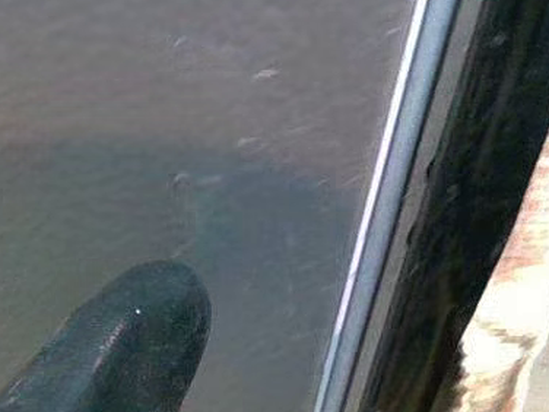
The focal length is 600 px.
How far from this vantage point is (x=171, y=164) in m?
0.117

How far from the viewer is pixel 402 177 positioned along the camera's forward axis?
0.116 m

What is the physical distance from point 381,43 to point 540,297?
0.205ft

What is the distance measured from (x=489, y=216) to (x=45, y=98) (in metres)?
0.086

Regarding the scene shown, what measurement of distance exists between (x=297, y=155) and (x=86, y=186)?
0.041 m

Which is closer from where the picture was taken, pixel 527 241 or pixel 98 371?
pixel 98 371

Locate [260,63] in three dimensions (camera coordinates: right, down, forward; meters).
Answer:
(-0.002, -0.025, 0.106)

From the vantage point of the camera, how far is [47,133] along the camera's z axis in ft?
0.381

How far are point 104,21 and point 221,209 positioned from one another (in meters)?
0.040

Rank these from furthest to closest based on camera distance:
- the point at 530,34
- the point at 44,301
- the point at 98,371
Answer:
1. the point at 44,301
2. the point at 530,34
3. the point at 98,371

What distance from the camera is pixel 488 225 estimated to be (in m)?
0.114

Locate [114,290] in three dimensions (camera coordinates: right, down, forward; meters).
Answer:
(-0.022, 0.012, 0.086)

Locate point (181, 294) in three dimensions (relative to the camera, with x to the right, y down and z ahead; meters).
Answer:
(-0.014, 0.013, 0.089)

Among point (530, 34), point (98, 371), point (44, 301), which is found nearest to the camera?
point (98, 371)

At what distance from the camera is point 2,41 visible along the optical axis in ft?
0.358

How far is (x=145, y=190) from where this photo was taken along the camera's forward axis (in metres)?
0.120

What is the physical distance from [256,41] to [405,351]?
0.073m

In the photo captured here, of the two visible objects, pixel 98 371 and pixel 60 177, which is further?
pixel 60 177

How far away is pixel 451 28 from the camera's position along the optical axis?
4.02 inches

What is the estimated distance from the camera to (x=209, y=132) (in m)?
0.113

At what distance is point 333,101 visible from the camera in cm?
10.9
